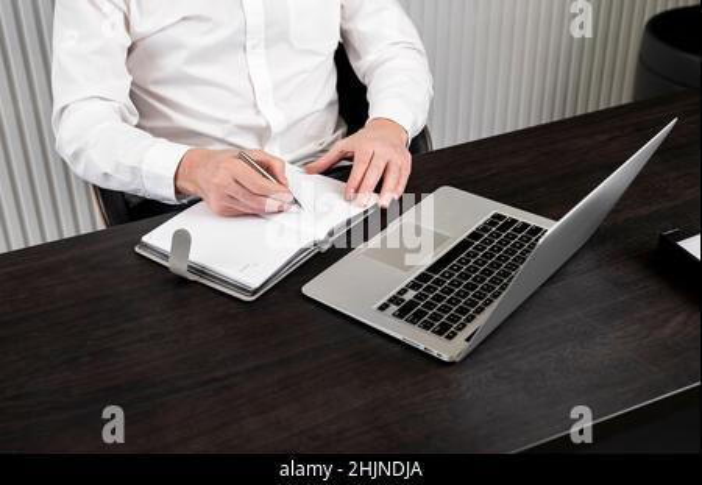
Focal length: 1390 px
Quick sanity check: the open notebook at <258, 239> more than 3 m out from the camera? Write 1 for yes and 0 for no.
0
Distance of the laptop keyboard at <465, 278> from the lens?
1.43 m.
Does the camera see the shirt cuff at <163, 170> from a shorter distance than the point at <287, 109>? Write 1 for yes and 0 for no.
1
